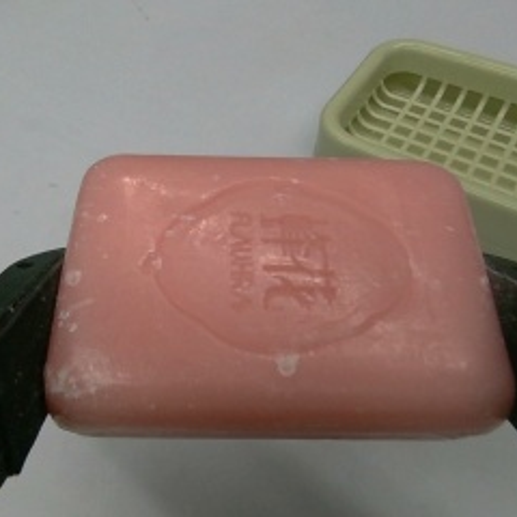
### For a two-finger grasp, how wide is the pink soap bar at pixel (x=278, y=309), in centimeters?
Looks like 4.9 cm.

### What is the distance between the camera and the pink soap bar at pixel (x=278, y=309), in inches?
It's roughly 2.9 in from the lens.

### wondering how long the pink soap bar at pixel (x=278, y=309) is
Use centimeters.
I make the pink soap bar at pixel (x=278, y=309) about 7.2 cm.

